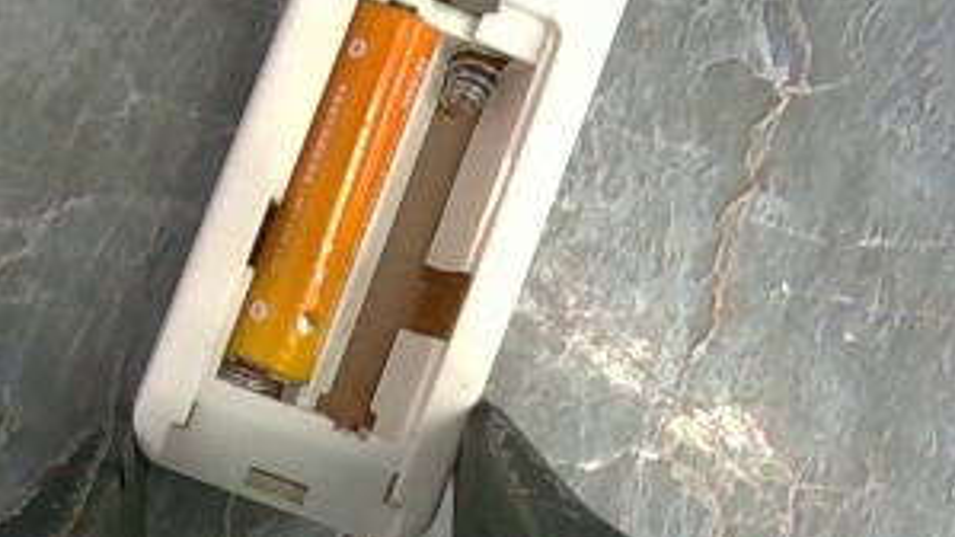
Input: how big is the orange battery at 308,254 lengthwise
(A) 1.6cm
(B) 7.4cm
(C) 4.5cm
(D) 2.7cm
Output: (C)
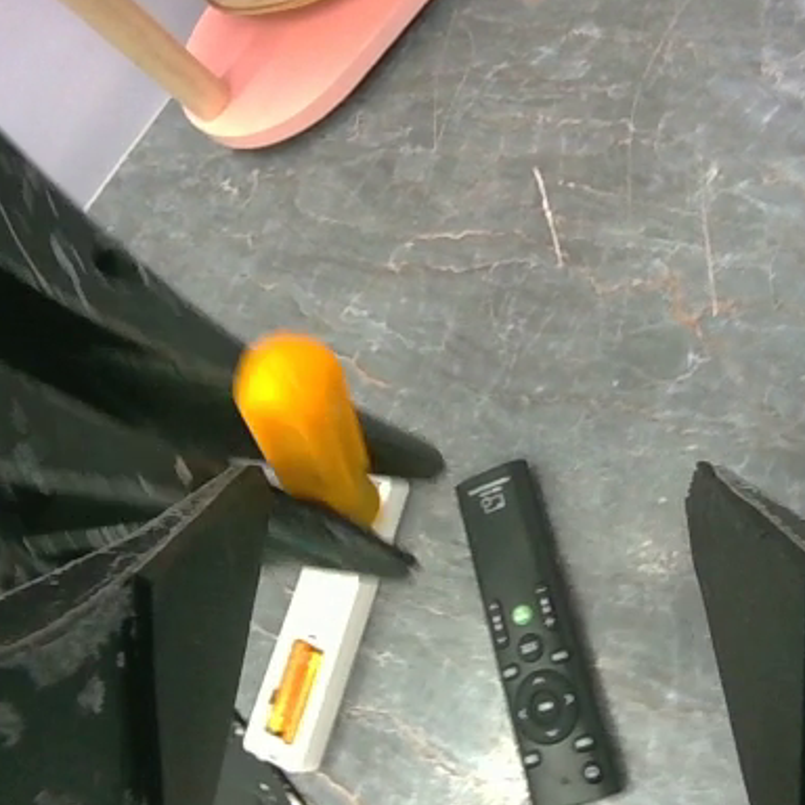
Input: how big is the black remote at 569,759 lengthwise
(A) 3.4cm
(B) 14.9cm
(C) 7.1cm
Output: (B)
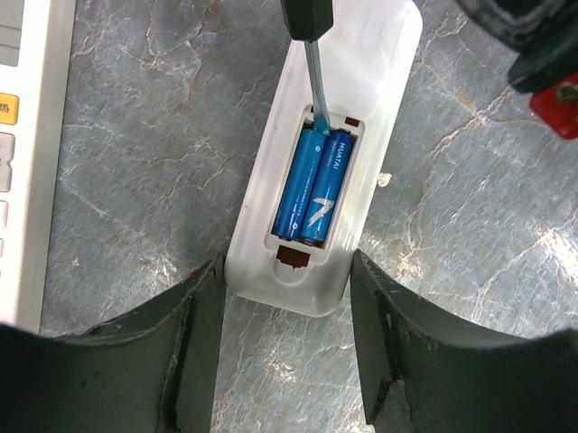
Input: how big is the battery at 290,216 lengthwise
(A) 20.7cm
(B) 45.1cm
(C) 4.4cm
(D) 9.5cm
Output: (C)
